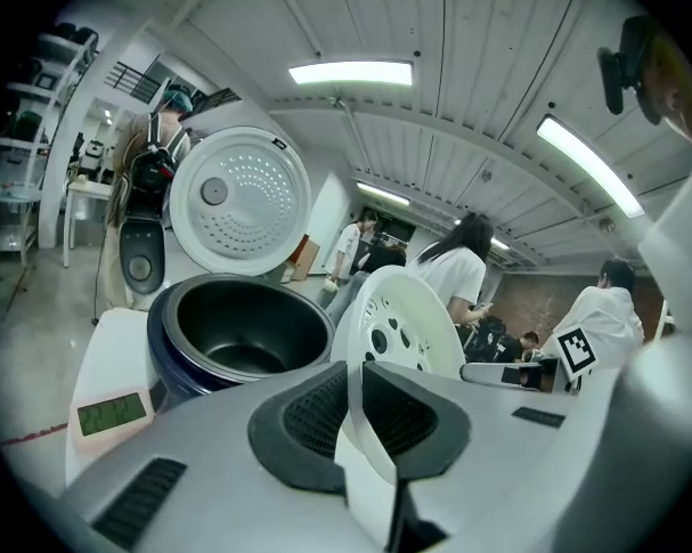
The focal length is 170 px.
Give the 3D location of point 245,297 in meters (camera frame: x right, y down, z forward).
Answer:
(-0.175, 0.035, 0.277)

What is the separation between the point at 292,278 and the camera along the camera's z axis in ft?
10.730

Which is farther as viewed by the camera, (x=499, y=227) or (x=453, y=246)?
(x=499, y=227)

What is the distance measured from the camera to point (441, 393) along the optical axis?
6.2cm

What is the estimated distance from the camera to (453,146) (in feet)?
5.353

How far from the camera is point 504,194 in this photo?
1.823 meters

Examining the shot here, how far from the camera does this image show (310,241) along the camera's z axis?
321.8 centimetres

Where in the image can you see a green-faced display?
(111, 413)

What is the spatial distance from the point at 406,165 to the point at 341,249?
2076mm

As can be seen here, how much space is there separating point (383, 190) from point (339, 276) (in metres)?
2.210

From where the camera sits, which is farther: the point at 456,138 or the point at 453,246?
the point at 456,138

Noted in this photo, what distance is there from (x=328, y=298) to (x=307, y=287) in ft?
5.000

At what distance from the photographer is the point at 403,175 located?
293.9 centimetres

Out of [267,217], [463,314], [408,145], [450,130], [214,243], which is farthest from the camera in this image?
[408,145]

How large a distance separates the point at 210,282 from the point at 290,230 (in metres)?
0.190

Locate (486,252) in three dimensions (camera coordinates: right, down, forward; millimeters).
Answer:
(696, -121, 705)

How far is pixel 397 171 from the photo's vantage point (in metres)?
2.904

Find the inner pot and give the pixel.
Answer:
(242, 327)

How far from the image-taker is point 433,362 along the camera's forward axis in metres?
0.187
